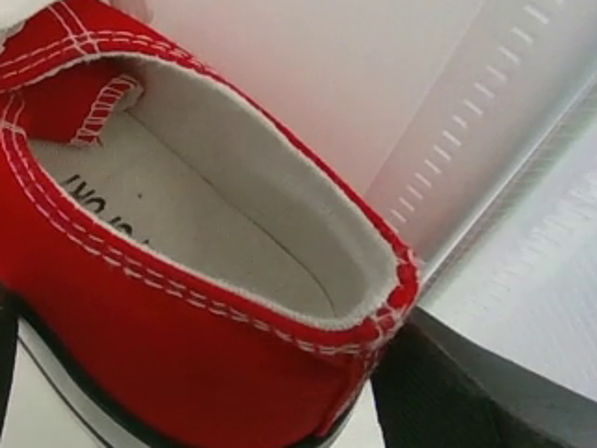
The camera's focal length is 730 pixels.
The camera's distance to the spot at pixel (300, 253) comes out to 0.148 metres.
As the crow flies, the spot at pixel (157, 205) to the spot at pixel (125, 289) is 0.041 metres.
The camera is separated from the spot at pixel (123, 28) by 0.144 metres.
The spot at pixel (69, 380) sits 0.129 metres from the camera.
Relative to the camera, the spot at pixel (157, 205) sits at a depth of 0.154 metres.
